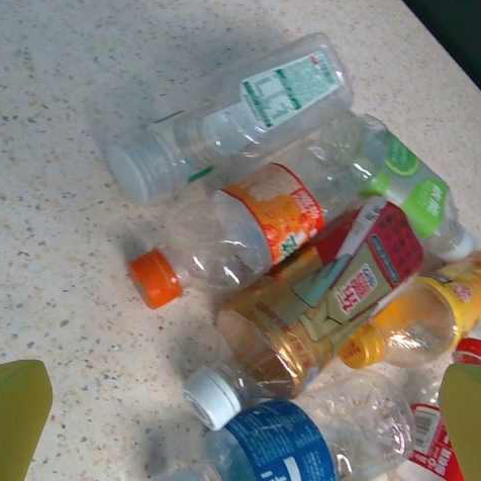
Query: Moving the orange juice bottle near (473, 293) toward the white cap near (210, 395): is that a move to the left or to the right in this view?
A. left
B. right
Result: A
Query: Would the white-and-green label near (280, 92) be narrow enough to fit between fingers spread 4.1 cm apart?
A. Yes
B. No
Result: A
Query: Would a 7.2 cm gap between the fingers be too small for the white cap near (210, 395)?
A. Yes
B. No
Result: B
